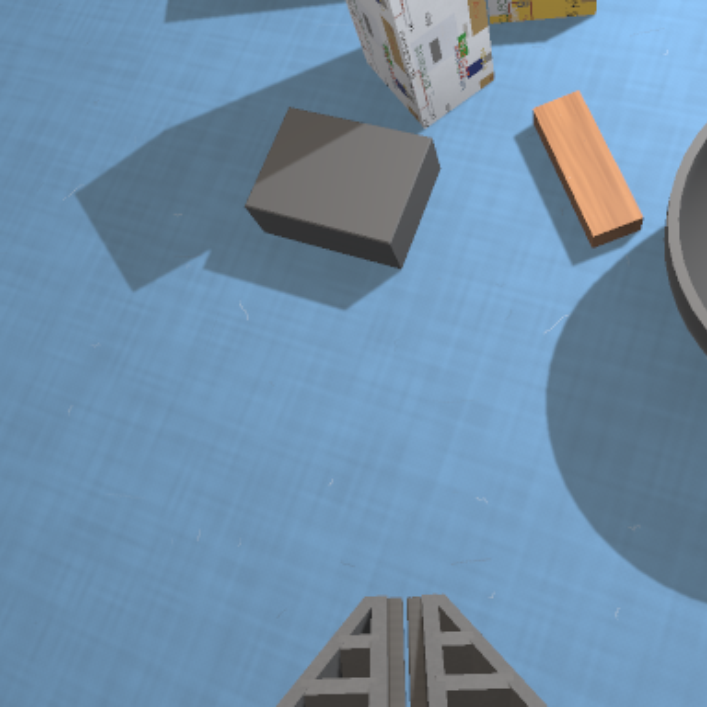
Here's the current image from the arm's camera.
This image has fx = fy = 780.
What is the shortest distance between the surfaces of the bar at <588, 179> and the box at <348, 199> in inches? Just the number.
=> 2
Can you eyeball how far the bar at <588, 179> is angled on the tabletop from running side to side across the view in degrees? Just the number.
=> 73
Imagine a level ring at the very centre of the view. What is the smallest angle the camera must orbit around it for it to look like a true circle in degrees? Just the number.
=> 23
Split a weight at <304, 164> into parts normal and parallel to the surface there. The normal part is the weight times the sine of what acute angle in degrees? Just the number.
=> 90
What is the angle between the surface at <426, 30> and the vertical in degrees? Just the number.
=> 0
